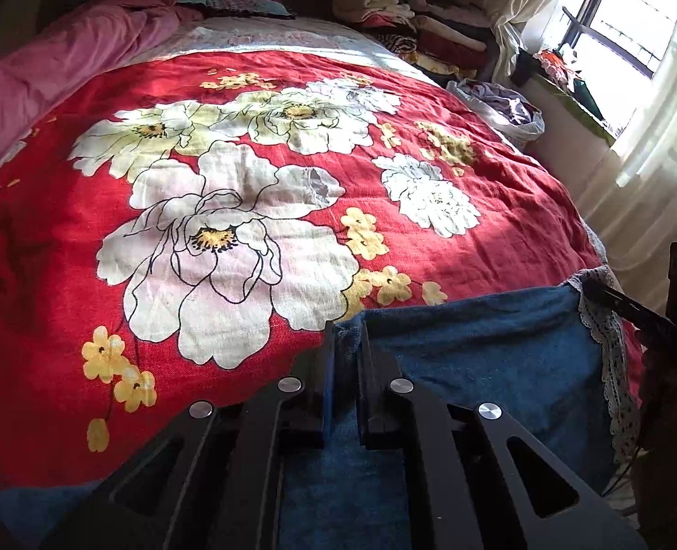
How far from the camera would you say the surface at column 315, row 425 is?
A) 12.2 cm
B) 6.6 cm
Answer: B) 6.6 cm
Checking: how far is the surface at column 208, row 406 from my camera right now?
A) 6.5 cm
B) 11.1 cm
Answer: A) 6.5 cm
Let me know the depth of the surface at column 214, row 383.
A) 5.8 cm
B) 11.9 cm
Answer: B) 11.9 cm
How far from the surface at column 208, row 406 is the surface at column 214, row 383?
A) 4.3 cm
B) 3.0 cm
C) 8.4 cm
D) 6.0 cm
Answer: D) 6.0 cm
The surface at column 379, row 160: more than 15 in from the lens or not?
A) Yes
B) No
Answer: B) No
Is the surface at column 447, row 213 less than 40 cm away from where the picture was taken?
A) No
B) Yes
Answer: B) Yes
